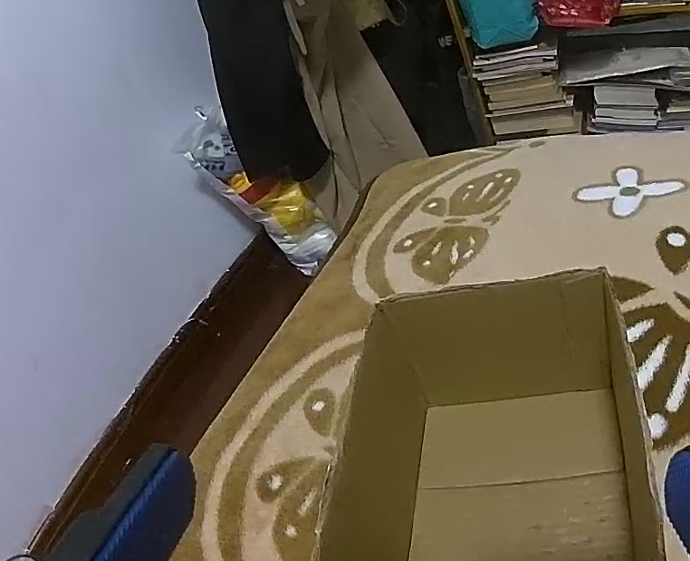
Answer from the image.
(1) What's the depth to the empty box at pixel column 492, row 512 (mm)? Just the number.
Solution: 315
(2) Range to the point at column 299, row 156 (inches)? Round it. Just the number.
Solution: 48
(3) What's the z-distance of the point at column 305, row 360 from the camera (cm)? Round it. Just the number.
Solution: 52
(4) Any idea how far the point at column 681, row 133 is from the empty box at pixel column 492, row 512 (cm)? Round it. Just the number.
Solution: 50
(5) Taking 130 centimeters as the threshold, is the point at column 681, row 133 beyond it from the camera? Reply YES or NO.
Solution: NO
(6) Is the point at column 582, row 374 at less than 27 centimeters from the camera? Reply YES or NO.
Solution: NO
